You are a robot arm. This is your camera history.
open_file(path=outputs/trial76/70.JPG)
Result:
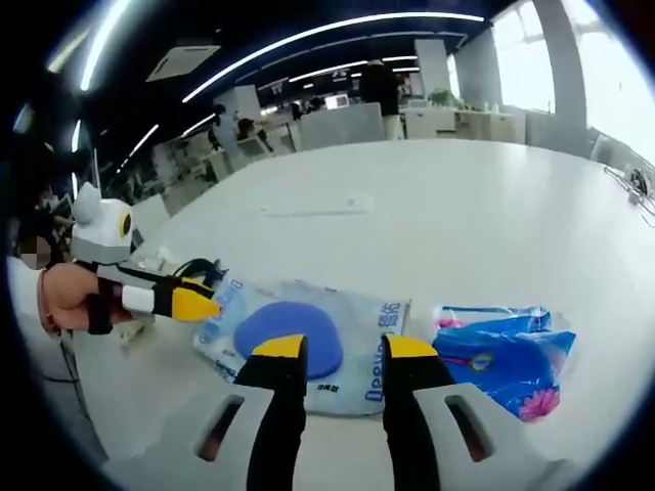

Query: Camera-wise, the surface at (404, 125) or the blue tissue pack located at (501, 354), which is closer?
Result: The blue tissue pack located at (501, 354) is closest.
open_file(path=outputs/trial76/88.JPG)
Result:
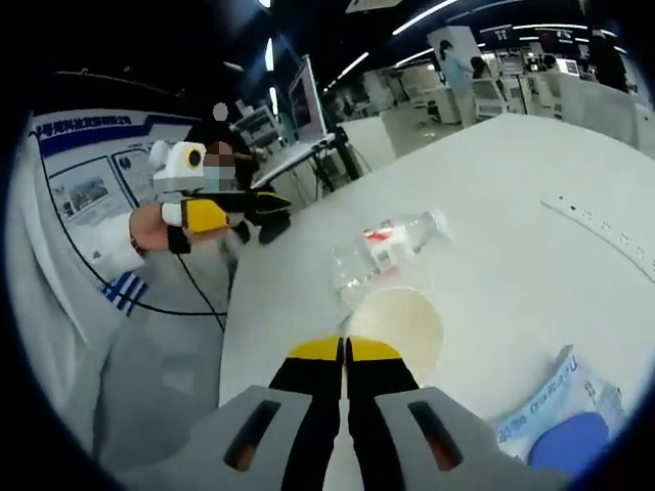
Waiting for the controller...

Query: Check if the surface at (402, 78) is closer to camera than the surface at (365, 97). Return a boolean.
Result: true
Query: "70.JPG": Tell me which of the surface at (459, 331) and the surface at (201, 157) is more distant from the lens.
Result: The more distant is the surface at (201, 157).
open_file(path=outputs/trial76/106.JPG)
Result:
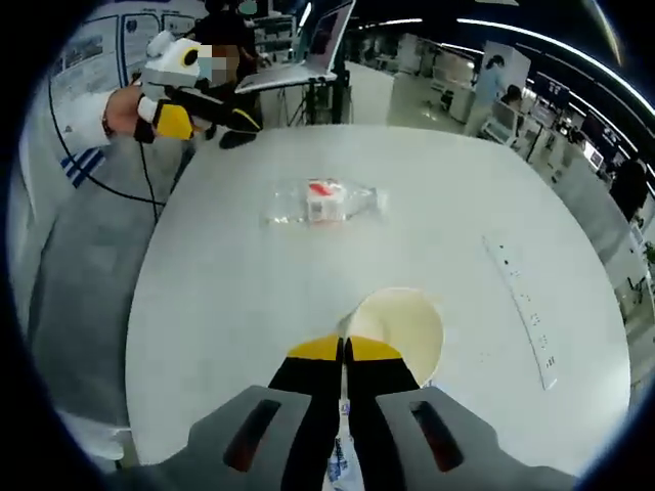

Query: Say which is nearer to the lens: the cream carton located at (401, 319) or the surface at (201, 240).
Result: The cream carton located at (401, 319) is closest.
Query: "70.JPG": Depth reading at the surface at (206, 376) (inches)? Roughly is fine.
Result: 6 in from the camera.
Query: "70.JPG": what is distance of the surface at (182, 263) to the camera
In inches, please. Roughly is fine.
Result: Its depth is about 14 in.
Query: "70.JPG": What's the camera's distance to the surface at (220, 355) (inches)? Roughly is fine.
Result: Maybe 7 in.
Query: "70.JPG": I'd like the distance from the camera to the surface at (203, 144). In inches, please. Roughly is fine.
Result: The camera is 158 in from the surface at (203, 144).
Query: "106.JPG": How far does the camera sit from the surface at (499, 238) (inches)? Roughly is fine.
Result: It's roughly 13 in from the lens.
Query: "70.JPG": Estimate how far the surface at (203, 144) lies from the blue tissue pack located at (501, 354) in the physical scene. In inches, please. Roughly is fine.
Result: Straight line: 220 in.
